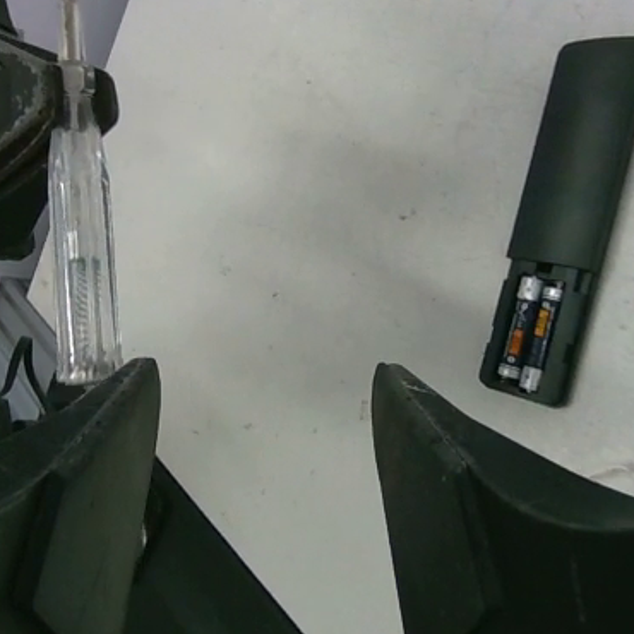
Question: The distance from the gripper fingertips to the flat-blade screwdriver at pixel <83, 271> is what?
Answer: 45 mm

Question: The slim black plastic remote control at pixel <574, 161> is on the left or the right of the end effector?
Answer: right

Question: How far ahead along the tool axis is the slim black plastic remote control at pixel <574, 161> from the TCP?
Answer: 132 mm

